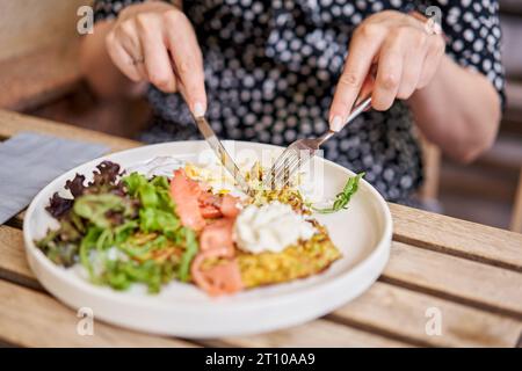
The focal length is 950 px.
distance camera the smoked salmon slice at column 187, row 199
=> 29.1 inches.
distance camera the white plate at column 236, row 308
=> 25.0 inches.
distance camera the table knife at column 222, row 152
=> 32.3 inches.
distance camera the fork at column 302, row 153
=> 32.4 inches.
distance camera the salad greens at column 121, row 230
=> 27.6 inches.
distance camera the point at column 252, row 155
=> 34.2 inches.
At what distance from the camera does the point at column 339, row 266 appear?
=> 27.8 inches.
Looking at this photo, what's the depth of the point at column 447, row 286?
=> 27.8 inches.
